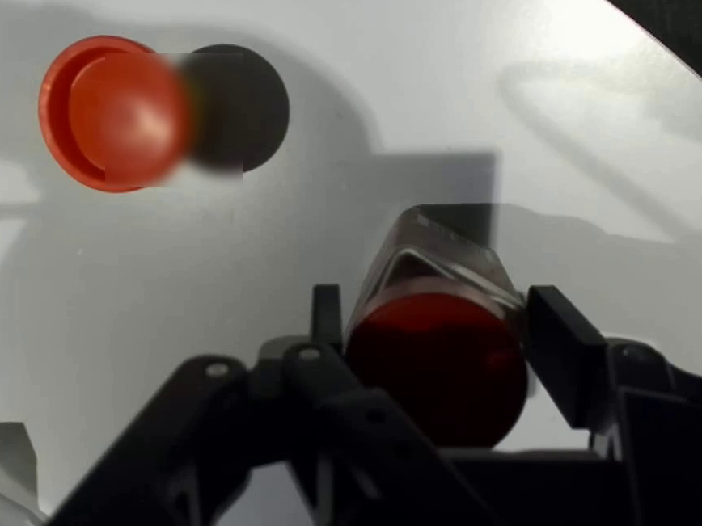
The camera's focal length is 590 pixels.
<question>Jaw opening for the lid near x=111, y=100?</question>
<answer>around 51 mm</answer>
